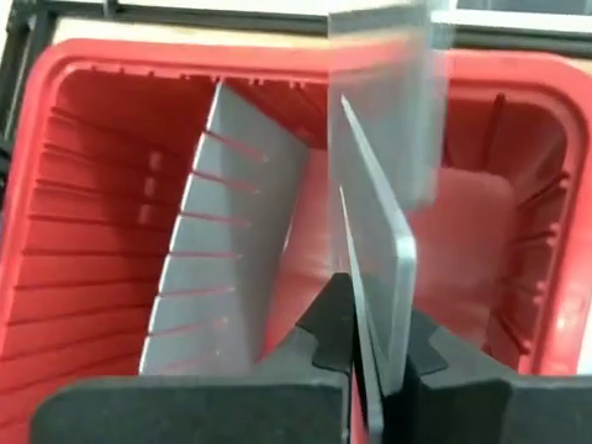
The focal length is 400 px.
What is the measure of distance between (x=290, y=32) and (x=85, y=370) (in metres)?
0.411

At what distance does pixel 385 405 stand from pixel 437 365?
18mm

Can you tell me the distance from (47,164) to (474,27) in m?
0.419

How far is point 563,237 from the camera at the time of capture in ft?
0.672

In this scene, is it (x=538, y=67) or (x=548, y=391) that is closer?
(x=548, y=391)

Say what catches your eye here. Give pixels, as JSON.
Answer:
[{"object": "panel", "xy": [380, 290]}]

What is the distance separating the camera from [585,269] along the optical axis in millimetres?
199

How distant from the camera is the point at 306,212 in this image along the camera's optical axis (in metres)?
0.406

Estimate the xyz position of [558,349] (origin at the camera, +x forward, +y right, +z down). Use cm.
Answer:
(20.1, 13.9, 6.8)

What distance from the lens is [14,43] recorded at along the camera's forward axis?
637mm

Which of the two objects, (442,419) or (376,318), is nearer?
(442,419)

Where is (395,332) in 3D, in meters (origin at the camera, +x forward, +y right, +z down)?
(0.067, 0.017, 0.019)

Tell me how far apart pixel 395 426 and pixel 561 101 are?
21.9 centimetres

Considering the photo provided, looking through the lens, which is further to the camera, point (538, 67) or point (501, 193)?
point (501, 193)

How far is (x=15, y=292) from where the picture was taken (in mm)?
327

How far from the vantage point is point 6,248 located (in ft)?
1.052

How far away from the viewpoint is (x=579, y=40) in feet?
1.197

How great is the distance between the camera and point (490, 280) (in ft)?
1.176
